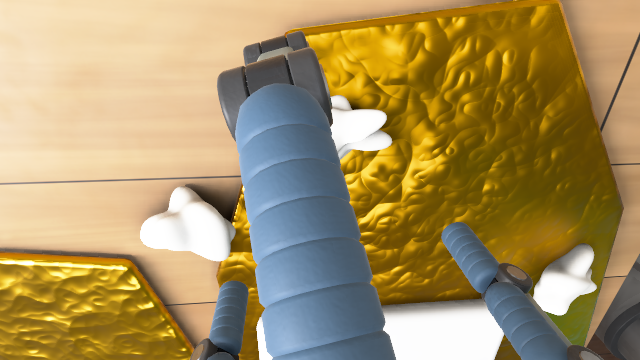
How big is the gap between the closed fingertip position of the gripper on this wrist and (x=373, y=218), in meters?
0.095

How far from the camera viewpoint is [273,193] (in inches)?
1.86

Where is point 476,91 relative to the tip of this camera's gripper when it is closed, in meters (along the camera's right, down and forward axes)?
(0.095, -0.070, 0.047)

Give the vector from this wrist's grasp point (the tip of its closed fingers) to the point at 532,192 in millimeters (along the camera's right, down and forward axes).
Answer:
(156, -5, 89)

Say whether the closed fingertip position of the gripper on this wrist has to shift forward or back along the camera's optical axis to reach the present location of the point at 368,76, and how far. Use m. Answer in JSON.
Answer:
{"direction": "forward", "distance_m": 0.036}

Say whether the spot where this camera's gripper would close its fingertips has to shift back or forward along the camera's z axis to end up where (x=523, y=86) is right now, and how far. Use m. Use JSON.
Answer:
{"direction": "forward", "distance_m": 0.048}

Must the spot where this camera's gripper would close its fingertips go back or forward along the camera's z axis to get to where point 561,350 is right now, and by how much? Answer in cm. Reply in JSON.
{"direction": "back", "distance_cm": 5.6}

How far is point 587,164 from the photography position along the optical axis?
257 millimetres

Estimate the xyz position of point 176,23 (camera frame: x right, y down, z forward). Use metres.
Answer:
(-0.080, -0.088, 0.197)

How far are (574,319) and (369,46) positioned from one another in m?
0.337

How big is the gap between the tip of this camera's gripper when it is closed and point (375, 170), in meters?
0.078

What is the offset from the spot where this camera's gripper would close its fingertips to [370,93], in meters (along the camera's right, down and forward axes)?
(0.027, -0.067, 0.041)

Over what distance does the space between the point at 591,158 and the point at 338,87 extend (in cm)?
19.5

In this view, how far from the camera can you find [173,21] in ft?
0.643

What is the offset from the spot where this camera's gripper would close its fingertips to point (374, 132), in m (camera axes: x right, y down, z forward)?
(0.028, -0.042, 0.032)

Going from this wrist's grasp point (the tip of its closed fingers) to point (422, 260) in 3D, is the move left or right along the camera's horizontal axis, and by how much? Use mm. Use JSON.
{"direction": "right", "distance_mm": 80}

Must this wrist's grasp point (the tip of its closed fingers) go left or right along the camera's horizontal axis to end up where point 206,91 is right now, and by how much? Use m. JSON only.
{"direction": "left", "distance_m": 0.074}

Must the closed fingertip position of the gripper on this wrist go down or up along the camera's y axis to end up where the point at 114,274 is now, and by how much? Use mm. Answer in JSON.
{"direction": "down", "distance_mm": 56}

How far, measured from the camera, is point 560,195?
10.57 inches

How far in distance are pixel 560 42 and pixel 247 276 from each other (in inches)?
10.47
